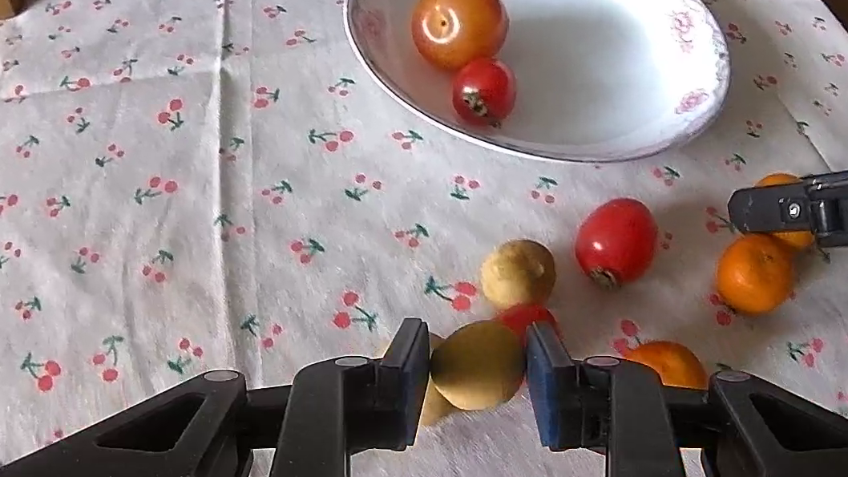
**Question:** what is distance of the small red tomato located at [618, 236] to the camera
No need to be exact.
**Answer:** 8 inches

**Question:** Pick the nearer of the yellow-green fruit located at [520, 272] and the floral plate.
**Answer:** the yellow-green fruit

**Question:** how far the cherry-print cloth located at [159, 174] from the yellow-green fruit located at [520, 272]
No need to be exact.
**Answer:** 6 inches

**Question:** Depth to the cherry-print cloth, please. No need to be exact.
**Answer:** 9 inches

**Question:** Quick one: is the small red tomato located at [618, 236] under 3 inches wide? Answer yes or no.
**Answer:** yes

